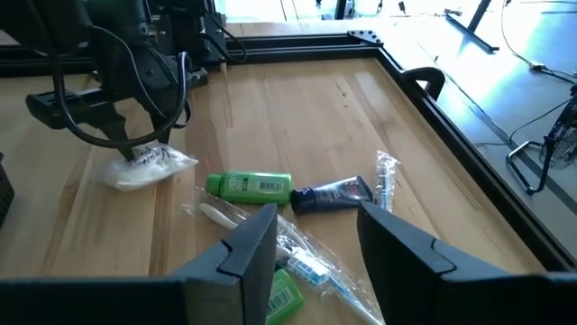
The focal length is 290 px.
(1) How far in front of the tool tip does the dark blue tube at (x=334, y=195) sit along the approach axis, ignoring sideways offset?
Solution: 20.4 cm.
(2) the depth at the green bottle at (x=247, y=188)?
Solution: 32.7 cm.
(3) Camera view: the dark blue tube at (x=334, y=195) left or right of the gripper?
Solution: Right.
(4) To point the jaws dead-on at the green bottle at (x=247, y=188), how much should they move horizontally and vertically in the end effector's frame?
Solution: Left 6.4 cm; down 8.7 cm.
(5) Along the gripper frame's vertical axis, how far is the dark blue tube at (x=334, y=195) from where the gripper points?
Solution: Down 9.8 cm.
